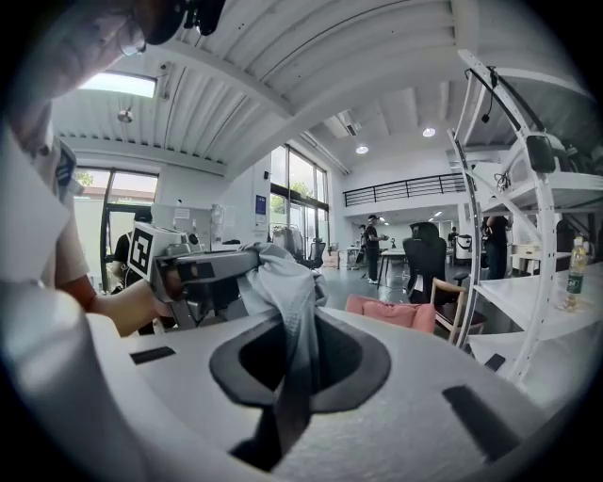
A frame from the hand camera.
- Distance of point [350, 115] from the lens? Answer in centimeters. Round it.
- Roughly 388 cm.
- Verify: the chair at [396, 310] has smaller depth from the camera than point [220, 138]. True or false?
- True.
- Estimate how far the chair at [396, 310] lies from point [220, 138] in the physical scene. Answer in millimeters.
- Roughly 2994 mm.
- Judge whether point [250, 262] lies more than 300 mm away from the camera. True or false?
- False.
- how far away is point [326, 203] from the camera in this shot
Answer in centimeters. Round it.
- Roughly 642 cm.
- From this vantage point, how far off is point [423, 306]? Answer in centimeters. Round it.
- Roughly 73 cm.
